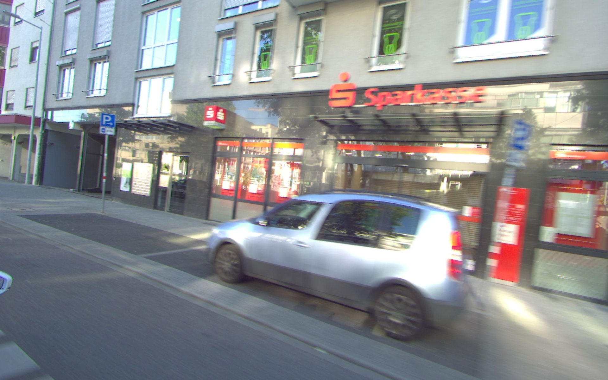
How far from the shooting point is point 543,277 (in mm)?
6506

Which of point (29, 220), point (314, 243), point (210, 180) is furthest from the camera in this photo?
point (210, 180)

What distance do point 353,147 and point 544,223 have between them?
4.63 meters

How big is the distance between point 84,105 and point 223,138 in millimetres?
9961

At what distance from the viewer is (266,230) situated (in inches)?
178

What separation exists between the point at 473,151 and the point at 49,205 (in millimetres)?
13576

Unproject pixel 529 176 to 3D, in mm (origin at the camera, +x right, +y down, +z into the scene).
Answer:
(4702, -448, 6549)

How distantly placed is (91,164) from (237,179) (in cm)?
1182

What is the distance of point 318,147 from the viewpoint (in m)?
9.06

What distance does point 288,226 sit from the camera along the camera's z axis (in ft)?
15.4

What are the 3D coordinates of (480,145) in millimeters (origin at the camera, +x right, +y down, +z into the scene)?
(4190, -1230, 7494)

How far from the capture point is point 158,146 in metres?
12.8

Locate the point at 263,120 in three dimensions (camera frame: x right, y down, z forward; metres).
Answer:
(-1.35, -2.44, 10.18)

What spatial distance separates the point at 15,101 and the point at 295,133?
2188cm

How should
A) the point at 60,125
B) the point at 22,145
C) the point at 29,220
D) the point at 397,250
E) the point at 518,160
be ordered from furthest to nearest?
1. the point at 22,145
2. the point at 60,125
3. the point at 29,220
4. the point at 518,160
5. the point at 397,250

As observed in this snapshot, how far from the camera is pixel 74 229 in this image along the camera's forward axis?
25.0 ft

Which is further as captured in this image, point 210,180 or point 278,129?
point 210,180

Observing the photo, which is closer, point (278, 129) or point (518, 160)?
point (518, 160)

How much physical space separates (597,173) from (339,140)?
5.58 meters

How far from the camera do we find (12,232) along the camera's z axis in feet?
22.0

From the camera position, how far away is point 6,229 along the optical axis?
7.00 m

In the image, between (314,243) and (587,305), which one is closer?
(314,243)

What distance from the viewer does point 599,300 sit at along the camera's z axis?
6027mm
